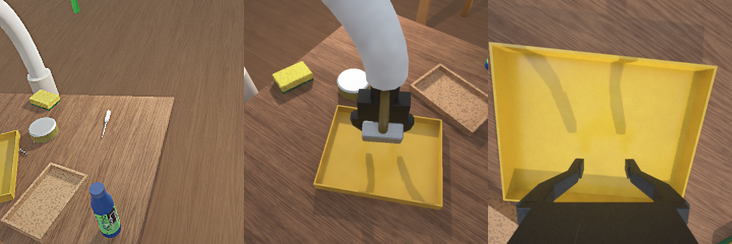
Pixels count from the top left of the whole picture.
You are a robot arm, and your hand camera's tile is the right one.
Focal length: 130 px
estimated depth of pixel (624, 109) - 0.175 m
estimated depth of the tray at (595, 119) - 0.177 m
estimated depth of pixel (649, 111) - 0.176 m
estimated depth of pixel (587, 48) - 0.160 m
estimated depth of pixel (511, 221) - 0.190 m
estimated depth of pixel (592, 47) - 0.160 m
